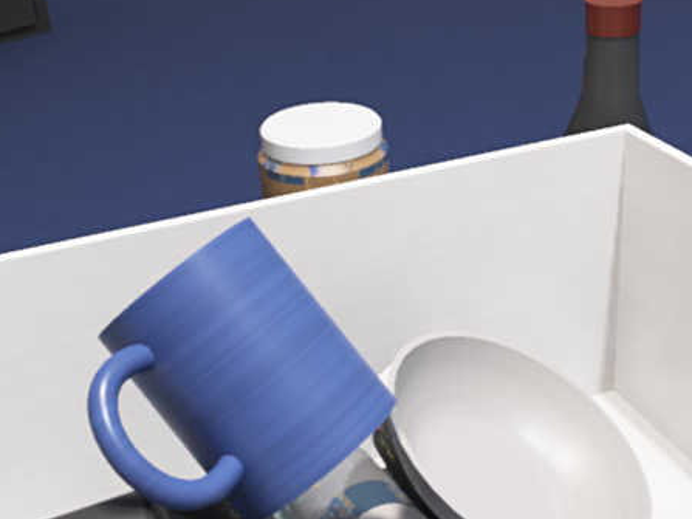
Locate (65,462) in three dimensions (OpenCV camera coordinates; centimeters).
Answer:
(-14.0, 10.1, 55.0)

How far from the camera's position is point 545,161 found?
57.7 centimetres

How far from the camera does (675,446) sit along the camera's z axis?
611mm

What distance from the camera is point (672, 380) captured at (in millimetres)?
599

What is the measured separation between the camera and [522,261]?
0.599 meters

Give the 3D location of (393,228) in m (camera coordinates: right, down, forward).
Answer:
(0.025, -0.016, 0.561)

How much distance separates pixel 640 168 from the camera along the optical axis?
1.908 feet

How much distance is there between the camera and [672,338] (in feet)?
1.933

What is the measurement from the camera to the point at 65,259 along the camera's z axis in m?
0.505

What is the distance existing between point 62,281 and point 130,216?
440 millimetres

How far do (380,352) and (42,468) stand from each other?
182 millimetres

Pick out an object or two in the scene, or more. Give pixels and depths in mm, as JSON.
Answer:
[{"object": "mug", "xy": [236, 380], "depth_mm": 372}, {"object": "bowl", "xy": [516, 454], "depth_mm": 476}]

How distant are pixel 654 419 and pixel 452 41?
809 mm

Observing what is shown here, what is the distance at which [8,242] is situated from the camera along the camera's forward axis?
912mm
